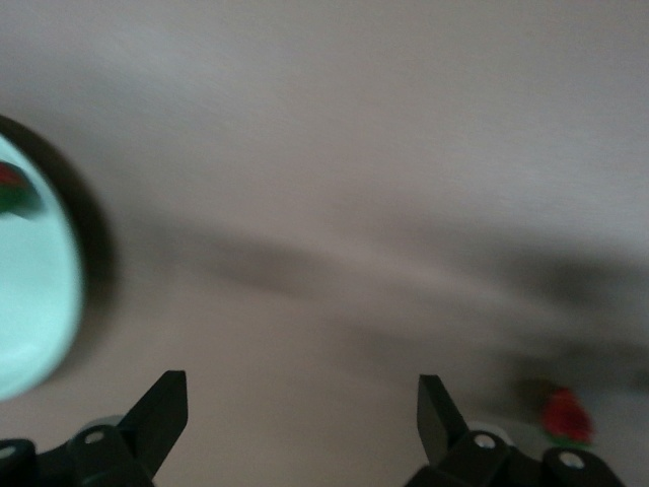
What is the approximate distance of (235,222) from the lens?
251 mm

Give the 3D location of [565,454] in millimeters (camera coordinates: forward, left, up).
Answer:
(97, -59, -52)

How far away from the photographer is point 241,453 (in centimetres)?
29.2

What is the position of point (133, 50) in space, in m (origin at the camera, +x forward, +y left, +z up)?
(0.230, 0.115, 0.117)

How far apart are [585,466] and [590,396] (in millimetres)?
218

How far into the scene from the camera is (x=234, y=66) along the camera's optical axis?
9.05 inches

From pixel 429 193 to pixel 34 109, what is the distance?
0.248 m

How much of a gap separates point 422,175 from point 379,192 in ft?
0.091

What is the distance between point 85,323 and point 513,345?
0.962 feet

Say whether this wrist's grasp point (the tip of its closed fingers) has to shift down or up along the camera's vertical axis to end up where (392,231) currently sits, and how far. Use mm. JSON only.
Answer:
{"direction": "up", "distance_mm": 72}

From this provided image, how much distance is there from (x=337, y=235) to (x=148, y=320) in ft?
0.467

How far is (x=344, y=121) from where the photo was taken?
0.768 feet

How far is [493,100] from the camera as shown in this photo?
0.228 m

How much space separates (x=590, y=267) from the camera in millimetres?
247

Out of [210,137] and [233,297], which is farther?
[233,297]

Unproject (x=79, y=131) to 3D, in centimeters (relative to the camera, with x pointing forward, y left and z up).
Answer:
(24.2, 15.4, 7.2)

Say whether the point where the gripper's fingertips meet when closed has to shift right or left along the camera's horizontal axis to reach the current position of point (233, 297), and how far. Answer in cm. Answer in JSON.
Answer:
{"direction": "left", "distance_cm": 5.3}

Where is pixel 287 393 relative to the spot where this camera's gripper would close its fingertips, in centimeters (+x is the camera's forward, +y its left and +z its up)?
(11.4, 1.8, -4.1)

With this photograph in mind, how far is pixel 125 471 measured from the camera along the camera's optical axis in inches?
3.32

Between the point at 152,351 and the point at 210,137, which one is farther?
the point at 152,351

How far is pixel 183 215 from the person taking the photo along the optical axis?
0.251 m

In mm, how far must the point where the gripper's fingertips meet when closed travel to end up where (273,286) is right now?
106

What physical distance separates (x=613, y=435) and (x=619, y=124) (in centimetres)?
21.2

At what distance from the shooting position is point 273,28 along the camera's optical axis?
22.4 centimetres

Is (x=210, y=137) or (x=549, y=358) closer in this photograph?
(x=210, y=137)
